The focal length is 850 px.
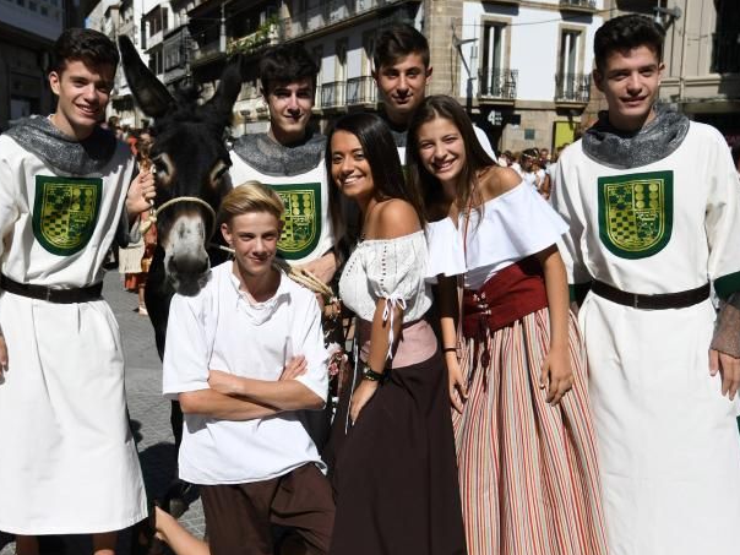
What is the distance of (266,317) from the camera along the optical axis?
334 centimetres

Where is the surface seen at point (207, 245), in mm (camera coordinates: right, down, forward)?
(-654, -129, 3392)

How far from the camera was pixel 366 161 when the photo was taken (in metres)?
3.14

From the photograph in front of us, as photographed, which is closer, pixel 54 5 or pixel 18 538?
pixel 18 538

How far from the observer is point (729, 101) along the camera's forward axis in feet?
91.4

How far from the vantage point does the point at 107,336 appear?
3.34m

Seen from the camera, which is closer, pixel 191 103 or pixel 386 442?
pixel 386 442

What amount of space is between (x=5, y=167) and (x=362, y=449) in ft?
5.52

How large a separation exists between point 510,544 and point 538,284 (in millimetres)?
944

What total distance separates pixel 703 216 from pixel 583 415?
2.67ft

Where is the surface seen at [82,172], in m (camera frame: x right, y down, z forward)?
(-1.12, -0.41, 3.24)

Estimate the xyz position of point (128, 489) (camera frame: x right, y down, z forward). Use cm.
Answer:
(-97, 85, 331)

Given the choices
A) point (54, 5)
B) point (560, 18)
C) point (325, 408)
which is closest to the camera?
point (325, 408)

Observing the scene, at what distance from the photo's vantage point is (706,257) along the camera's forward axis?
314 centimetres

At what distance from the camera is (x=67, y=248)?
3.24m

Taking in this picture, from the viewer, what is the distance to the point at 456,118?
10.2 ft

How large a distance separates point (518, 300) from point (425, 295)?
342mm

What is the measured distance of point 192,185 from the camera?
3.41 metres

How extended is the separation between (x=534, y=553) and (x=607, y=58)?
1763mm

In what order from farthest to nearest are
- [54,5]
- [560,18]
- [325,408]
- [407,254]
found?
[560,18], [54,5], [325,408], [407,254]

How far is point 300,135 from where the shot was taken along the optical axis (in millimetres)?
3811

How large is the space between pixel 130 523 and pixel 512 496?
4.90 ft
